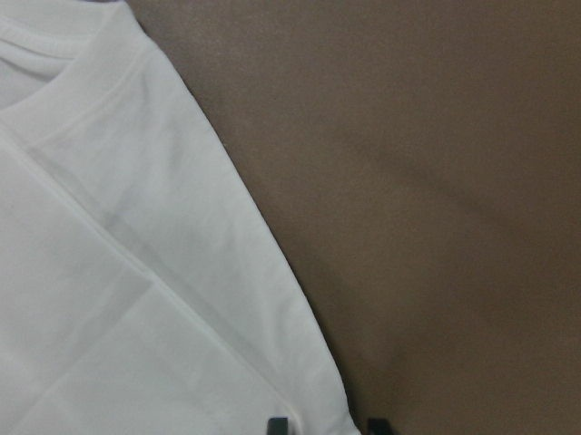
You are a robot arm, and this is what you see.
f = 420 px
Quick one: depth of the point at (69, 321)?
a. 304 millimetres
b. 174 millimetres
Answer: b.
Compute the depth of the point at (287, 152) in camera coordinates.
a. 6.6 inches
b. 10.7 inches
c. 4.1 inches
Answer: a.
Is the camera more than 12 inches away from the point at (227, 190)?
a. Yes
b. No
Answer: b.
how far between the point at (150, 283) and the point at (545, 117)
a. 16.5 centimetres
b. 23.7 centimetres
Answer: a.
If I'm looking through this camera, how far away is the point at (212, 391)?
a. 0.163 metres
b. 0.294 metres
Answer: a.
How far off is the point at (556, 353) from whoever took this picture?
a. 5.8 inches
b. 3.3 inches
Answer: a.
